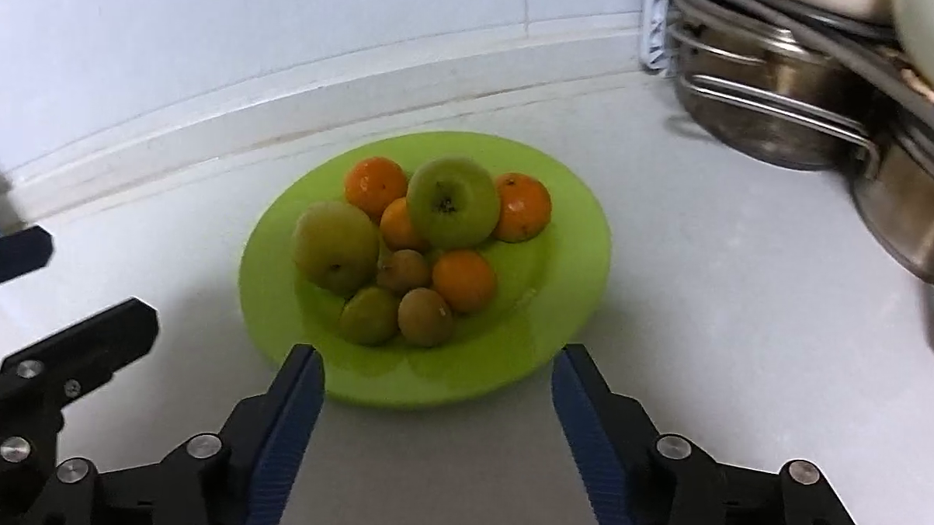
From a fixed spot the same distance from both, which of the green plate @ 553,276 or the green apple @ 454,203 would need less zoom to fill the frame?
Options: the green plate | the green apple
the green plate

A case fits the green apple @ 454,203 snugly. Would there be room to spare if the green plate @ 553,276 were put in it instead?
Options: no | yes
no

